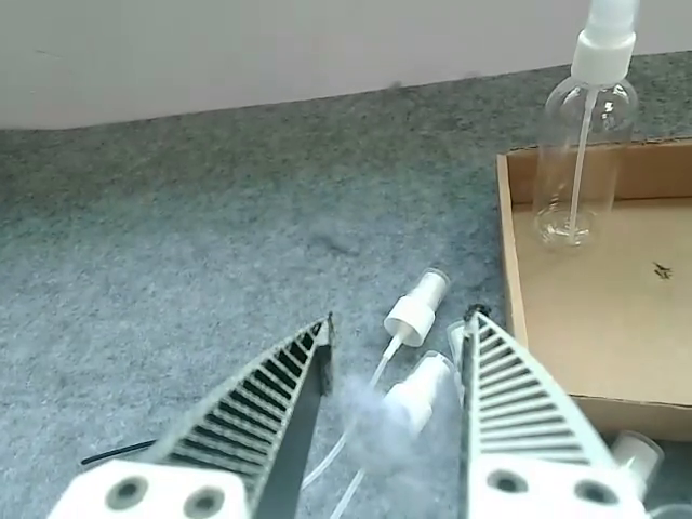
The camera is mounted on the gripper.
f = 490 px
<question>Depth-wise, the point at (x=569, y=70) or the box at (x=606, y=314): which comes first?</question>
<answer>The box at (x=606, y=314).</answer>
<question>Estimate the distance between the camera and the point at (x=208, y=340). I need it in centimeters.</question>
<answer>29.0 cm.</answer>
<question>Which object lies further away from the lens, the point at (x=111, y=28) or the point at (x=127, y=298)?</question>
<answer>The point at (x=111, y=28).</answer>
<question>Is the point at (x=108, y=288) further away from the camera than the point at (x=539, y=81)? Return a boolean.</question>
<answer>False</answer>
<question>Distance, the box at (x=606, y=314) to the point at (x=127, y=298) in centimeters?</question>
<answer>28.8 cm.</answer>
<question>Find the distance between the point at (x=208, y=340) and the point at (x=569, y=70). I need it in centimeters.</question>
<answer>35.1 cm.</answer>
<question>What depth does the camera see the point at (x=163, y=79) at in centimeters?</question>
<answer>44.9 cm.</answer>
